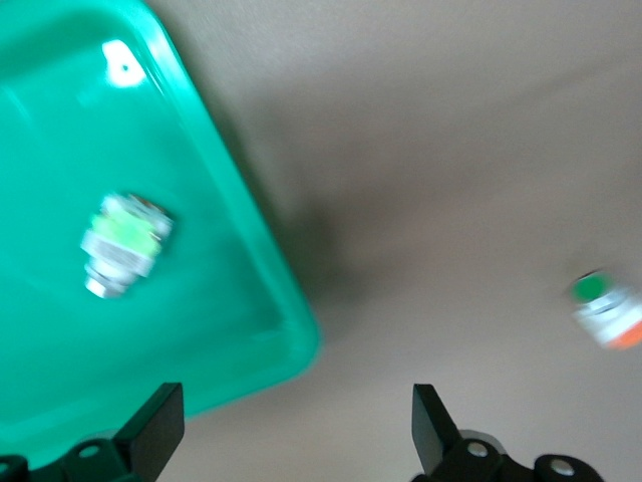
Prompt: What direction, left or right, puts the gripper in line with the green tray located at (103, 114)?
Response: Left

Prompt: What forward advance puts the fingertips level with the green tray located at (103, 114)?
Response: Around 0.074 meters

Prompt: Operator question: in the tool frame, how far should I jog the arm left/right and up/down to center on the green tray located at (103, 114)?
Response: 0.119 meters to the left, 0.133 meters up

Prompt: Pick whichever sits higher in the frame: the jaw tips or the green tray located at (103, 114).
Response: The green tray located at (103, 114)

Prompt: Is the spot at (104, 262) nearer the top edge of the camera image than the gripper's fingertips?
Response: Yes

